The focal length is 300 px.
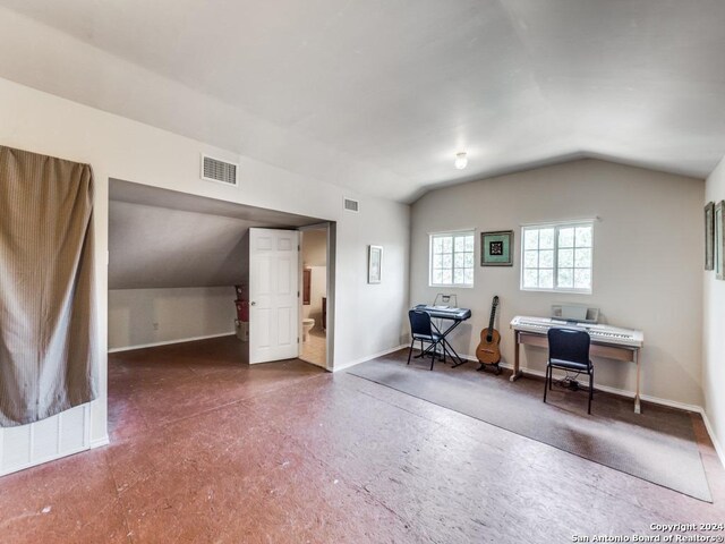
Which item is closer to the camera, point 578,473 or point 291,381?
point 578,473

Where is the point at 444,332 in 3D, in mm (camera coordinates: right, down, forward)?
(1325, 978, 4824)

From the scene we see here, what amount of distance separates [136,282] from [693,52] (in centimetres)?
648

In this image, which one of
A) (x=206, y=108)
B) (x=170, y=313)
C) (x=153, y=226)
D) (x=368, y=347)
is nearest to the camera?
(x=206, y=108)

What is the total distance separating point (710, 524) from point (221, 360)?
197 inches

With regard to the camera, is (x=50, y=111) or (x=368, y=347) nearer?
(x=50, y=111)

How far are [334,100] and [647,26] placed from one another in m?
1.84

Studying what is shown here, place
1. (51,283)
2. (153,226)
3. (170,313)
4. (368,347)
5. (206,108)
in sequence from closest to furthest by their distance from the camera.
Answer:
(51,283)
(206,108)
(153,226)
(368,347)
(170,313)

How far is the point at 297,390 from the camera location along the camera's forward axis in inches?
137

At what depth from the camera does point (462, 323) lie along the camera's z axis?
4758 millimetres

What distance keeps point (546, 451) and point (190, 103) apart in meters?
3.92

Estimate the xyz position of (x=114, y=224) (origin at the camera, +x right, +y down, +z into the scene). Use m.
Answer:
(-2.94, -0.56, 3.55)

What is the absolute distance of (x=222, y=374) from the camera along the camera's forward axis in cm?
397

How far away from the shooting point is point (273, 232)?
4.43 metres

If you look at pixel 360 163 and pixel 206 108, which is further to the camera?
pixel 360 163

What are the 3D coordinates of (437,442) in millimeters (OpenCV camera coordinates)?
(622, 1407, 2469)

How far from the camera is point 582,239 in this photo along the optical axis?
3.78 m

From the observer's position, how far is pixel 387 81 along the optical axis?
2.12m

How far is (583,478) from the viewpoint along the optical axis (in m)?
2.04

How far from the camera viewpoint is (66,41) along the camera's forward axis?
1.79 metres

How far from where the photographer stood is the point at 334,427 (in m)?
2.67

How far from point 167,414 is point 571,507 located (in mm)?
3308

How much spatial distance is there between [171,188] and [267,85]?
1.24 meters
